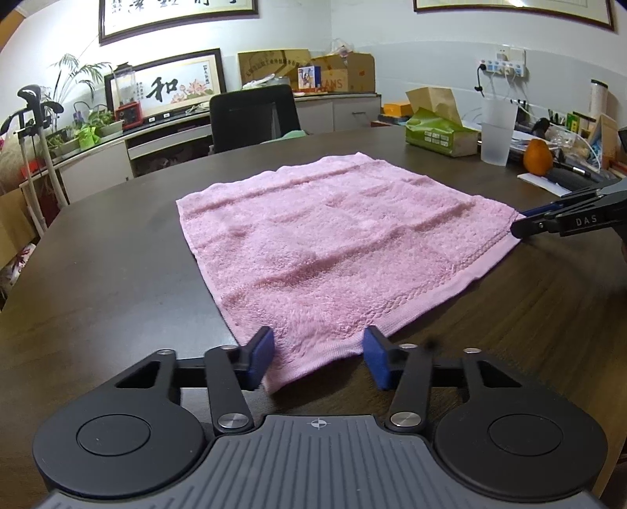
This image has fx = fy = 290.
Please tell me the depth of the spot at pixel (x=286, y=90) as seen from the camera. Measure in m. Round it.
1.3 m
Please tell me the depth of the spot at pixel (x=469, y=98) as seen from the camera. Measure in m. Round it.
1.2 m
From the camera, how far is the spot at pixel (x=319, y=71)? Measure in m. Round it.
1.7 m
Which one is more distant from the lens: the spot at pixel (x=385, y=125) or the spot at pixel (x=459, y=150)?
The spot at pixel (x=385, y=125)
